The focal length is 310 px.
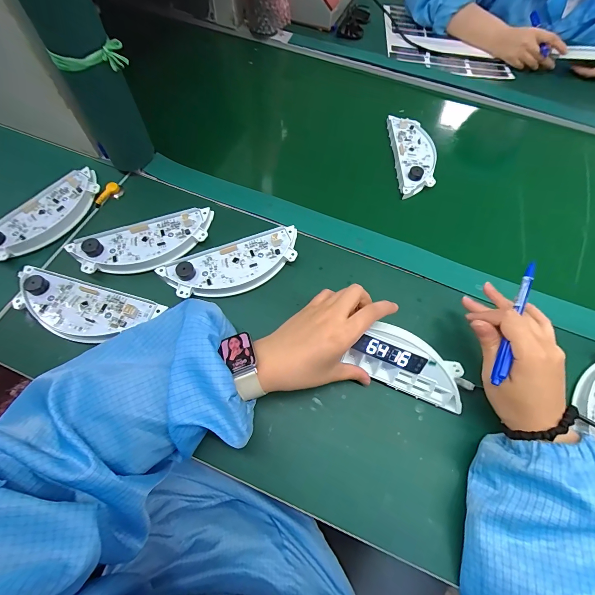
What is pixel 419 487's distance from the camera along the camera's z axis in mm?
305

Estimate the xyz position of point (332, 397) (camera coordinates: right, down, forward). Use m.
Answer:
(0.038, 0.110, 0.338)

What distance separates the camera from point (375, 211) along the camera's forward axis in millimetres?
867

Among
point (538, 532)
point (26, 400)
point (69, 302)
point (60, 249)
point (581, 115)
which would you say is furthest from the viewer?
point (581, 115)

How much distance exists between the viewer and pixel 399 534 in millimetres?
288

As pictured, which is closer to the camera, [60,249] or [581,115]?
[60,249]

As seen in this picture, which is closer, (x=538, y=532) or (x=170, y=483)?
(x=538, y=532)

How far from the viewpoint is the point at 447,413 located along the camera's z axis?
1.091ft

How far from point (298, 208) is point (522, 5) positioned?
2.700ft

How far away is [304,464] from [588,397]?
12.41 inches

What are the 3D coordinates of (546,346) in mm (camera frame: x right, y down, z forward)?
(216, 42, 268)

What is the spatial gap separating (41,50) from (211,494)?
0.591 meters

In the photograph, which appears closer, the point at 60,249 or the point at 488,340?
the point at 488,340

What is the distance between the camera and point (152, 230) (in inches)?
15.96

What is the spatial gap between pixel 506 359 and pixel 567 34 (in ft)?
3.151

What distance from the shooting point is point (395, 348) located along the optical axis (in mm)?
312

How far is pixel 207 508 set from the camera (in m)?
0.440

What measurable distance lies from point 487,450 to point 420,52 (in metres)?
0.779

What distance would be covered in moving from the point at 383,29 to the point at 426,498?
2.983 ft

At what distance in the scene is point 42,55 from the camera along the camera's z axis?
1.127ft

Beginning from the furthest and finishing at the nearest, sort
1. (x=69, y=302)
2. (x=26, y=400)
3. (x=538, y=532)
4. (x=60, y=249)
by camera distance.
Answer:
(x=60, y=249) > (x=69, y=302) > (x=26, y=400) > (x=538, y=532)

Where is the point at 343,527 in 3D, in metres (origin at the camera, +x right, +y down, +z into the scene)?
(0.043, 0.216, 0.290)

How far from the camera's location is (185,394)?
0.257 meters
